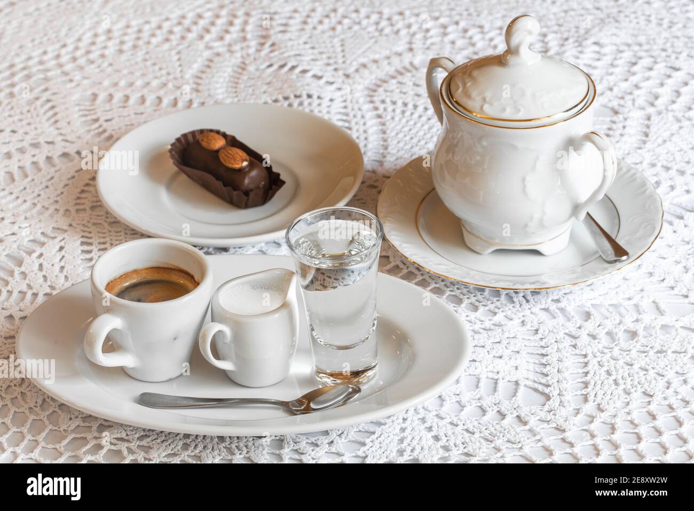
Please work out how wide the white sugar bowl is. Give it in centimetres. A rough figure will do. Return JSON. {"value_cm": 13}
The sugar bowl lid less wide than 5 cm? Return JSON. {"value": false}
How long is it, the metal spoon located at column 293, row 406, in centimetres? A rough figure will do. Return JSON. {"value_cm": 11}
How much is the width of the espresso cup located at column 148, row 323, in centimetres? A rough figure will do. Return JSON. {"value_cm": 6}
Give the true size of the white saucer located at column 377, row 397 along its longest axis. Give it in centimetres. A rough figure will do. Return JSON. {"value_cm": 24}
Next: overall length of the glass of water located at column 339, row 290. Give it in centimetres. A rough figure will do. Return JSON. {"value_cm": 9}
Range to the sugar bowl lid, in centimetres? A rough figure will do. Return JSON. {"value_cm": 61}
